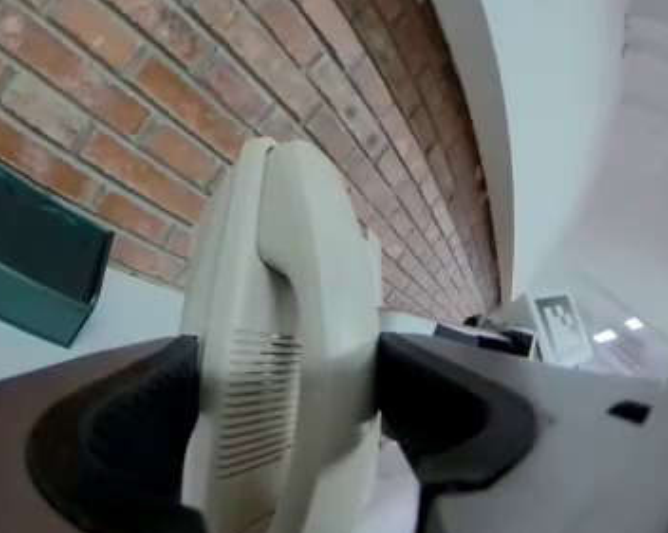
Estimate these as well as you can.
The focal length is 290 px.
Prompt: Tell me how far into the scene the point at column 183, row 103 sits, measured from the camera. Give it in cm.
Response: 29.3

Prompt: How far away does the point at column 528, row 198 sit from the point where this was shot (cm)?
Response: 84.3

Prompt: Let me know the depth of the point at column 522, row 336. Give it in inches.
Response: 7.9

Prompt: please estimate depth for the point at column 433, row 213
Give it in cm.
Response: 82.9

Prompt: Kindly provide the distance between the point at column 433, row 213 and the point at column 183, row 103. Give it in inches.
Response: 28.6

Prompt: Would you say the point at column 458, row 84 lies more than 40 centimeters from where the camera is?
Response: yes

